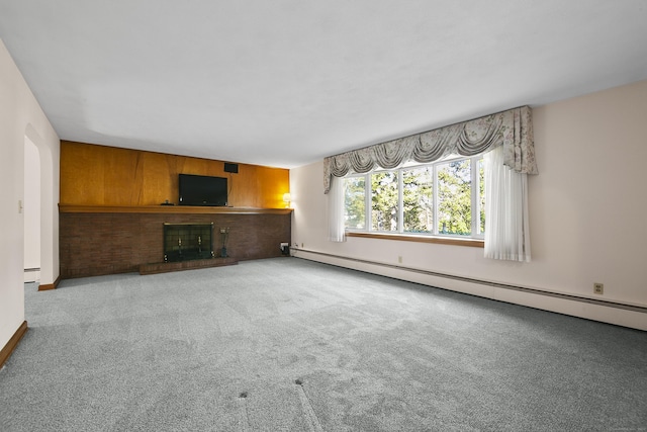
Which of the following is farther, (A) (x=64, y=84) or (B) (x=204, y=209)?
(B) (x=204, y=209)

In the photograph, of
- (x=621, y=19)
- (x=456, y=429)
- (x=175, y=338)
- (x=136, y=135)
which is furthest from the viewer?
(x=136, y=135)

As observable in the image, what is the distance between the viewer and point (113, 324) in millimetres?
2936

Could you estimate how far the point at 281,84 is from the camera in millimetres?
2920

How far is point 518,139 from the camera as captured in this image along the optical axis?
3.46m

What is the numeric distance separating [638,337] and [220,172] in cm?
721

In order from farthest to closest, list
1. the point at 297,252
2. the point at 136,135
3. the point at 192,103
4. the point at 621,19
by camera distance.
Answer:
the point at 297,252 → the point at 136,135 → the point at 192,103 → the point at 621,19

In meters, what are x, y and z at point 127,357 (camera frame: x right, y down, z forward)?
(-1.56, 1.13, 2.24)

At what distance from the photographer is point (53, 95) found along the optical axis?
10.5ft

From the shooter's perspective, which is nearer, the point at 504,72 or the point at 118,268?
the point at 504,72

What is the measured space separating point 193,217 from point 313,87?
4670 millimetres

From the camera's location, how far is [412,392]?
180 cm

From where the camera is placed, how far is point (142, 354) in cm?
229

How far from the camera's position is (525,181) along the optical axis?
3.49 m

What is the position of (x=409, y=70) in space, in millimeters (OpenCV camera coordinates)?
(806, -1357, 2619)

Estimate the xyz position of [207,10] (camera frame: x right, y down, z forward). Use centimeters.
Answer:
(-76, -136, 186)

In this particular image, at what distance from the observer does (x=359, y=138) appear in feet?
16.1

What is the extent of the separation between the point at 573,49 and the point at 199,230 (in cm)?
670

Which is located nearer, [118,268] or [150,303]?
[150,303]

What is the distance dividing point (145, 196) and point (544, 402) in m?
6.69

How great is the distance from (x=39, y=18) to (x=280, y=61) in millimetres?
1675

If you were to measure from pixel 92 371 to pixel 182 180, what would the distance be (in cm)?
475

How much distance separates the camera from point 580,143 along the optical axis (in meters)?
3.16
